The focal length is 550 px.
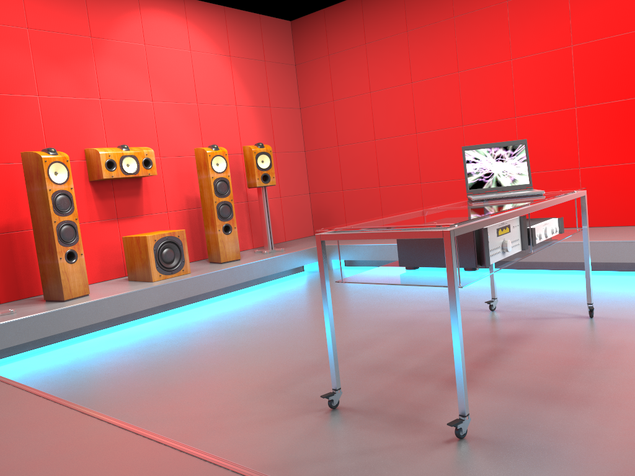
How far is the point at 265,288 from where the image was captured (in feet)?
15.8

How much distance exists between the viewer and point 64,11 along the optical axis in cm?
434

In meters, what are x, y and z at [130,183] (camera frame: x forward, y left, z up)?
(4.75, 1.62, 0.47)

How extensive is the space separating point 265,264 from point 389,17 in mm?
2799

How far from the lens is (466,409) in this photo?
1759 mm

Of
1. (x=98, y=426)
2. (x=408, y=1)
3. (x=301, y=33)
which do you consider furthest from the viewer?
(x=301, y=33)

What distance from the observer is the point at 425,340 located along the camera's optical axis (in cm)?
283

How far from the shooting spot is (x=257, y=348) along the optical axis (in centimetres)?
303

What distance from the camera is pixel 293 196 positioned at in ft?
20.7

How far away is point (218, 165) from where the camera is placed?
191 inches

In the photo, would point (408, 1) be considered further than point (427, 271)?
Yes

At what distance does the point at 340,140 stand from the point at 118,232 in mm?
2655

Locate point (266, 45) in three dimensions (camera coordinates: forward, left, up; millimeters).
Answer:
(6042, 555, 2116)

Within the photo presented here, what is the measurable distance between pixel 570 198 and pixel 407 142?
3.06 metres

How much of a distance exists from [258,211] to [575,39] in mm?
3356

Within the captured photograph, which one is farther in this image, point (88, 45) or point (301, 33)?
point (301, 33)

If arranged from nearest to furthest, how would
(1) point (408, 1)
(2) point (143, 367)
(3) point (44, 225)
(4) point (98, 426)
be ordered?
(4) point (98, 426) → (2) point (143, 367) → (3) point (44, 225) → (1) point (408, 1)

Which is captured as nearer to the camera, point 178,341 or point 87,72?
point 178,341

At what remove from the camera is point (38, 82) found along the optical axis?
4.18m

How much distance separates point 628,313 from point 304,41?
15.2 ft

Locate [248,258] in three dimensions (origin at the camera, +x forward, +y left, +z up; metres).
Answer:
(5.07, 0.63, -0.19)

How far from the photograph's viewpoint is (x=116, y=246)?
4640 millimetres

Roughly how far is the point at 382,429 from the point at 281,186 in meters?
4.51
